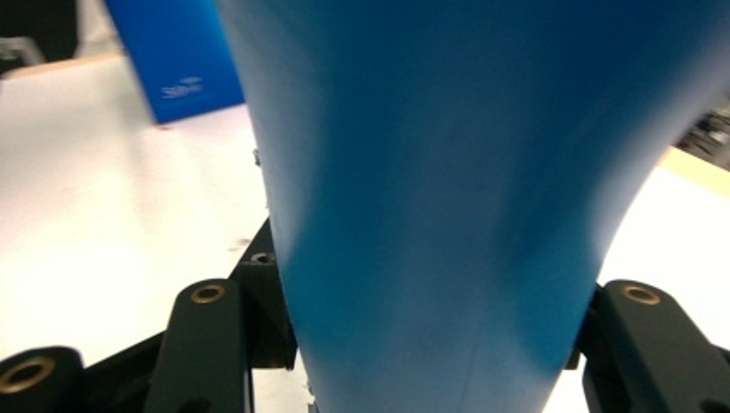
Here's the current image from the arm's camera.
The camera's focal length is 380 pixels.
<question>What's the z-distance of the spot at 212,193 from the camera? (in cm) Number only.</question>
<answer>29.9</answer>
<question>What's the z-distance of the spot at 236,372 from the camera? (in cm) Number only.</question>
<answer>5.3</answer>
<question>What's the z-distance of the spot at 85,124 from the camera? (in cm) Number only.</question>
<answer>37.4</answer>
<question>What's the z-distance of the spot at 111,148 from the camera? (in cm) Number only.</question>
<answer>34.3</answer>
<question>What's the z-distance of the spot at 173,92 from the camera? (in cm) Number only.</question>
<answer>36.1</answer>
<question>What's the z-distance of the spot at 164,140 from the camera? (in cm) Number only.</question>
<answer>35.5</answer>
